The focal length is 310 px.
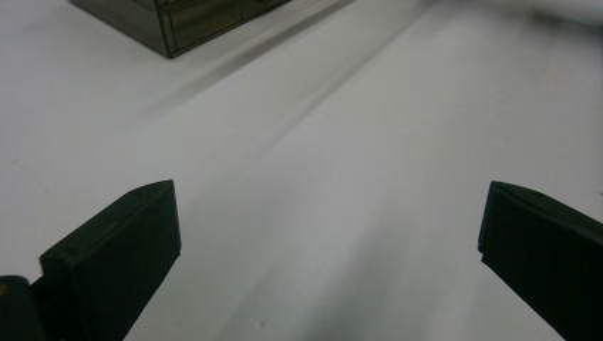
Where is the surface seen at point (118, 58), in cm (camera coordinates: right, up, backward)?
(-13.8, 8.4, -23.1)

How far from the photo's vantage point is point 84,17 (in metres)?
0.259

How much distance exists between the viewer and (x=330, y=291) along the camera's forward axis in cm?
14.3

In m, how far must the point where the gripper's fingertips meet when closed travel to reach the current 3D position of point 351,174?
0.078

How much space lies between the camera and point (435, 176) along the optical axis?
19.5 cm

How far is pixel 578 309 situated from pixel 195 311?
0.417ft

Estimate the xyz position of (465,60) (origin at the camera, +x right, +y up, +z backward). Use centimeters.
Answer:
(15.4, 10.4, -28.8)

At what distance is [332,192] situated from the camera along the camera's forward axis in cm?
17.8

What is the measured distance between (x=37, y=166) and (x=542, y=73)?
40.3cm

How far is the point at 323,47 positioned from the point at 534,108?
18.3 centimetres

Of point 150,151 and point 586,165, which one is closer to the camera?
point 150,151

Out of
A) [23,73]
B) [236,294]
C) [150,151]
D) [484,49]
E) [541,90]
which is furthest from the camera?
[484,49]

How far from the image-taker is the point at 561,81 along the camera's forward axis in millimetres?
285

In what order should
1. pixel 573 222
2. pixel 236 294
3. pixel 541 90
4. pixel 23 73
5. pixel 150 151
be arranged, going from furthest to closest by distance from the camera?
pixel 541 90 → pixel 23 73 → pixel 150 151 → pixel 236 294 → pixel 573 222

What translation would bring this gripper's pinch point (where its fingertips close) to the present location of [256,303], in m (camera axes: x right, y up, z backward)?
(-0.030, -0.051, -0.023)

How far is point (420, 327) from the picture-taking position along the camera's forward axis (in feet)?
0.453

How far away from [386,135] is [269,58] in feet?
0.378

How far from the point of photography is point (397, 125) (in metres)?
0.220

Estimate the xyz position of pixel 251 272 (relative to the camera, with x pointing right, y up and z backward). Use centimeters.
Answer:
(-2.4, -4.8, -14.5)

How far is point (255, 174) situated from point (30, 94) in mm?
158

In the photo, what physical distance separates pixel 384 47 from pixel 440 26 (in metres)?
0.090

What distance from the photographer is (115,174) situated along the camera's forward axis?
169mm

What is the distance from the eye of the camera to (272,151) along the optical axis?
0.629 feet

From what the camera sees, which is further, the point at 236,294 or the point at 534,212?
the point at 236,294

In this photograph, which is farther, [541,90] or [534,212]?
[541,90]

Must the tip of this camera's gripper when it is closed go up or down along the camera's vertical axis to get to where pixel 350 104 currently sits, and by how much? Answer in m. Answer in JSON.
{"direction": "up", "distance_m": 0.057}

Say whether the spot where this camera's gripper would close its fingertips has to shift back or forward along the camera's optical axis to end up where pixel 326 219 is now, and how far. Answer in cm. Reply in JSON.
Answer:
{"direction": "forward", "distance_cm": 5.4}
